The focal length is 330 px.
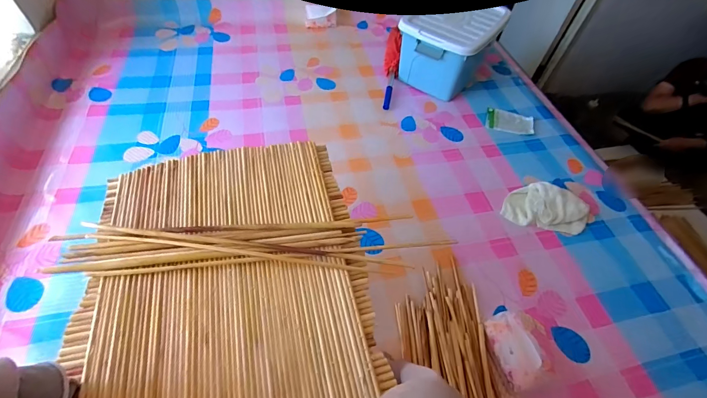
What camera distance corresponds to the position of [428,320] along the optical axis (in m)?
0.746

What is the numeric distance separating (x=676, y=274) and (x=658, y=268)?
41 millimetres

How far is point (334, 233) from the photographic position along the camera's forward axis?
576 millimetres

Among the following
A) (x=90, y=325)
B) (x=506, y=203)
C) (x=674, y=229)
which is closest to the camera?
(x=90, y=325)

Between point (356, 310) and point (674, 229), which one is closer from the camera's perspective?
point (356, 310)

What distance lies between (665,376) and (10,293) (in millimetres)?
1458

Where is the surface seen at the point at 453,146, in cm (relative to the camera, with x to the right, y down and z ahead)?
(33.1, -17.4, 110.1)

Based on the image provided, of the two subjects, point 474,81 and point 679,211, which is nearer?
point 474,81

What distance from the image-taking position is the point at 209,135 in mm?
1047

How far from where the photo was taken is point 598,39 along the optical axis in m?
1.814

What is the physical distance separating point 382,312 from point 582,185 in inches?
29.11

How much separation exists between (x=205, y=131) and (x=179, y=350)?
0.760 metres

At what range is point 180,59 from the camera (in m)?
1.229

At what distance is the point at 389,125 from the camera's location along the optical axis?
1.137 m

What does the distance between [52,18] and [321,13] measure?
0.910 metres

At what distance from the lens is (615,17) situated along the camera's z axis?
1.699 meters

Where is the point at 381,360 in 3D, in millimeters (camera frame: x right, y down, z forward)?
(40, 233, 481)

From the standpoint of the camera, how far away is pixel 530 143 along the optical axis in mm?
1120

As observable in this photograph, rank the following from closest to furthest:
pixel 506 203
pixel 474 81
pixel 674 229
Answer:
pixel 506 203 < pixel 474 81 < pixel 674 229

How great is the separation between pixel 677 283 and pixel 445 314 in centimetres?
62.2

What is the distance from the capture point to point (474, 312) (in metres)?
0.771

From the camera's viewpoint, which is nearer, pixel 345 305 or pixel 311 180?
pixel 345 305

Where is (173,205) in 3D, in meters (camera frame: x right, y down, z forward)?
(-0.322, 0.011, 0.594)
